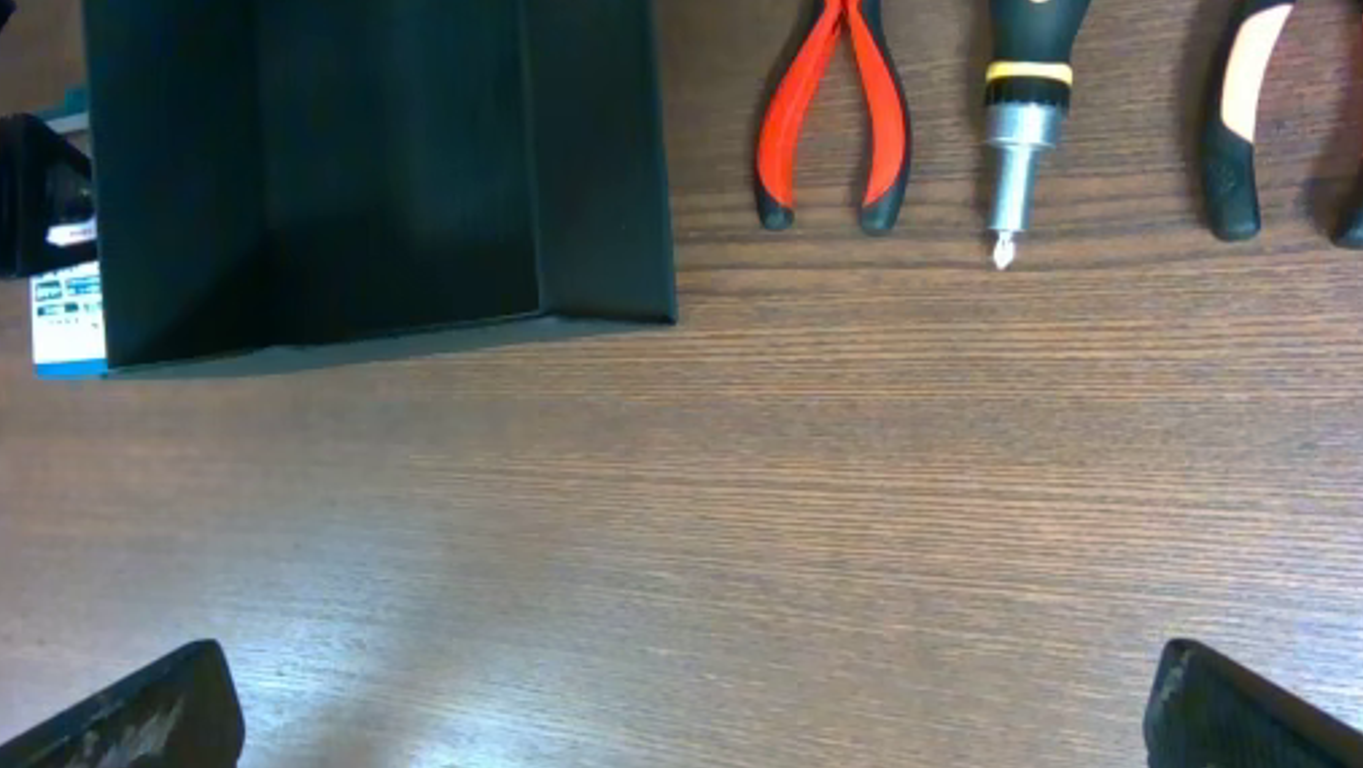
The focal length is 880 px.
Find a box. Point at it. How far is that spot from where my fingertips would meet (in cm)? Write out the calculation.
Where the fingertips would meet: at (701, 688), depth ≈ 9.5 cm
Box: at (383, 189), depth ≈ 37.2 cm
Forward = object depth − fingertip depth = 37.2 − 9.5 = 27.7 cm
Right of the fingertips ≈ -13.6 cm
Down from the fingertips ≈ -11.0 cm
Total distance = √(forward² + right² + down²) = √(27.7² + (-13.6)² + (-11.0)²) = 32.8 cm
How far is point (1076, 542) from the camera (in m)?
0.270
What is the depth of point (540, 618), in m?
0.345
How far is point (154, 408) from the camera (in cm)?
43.0
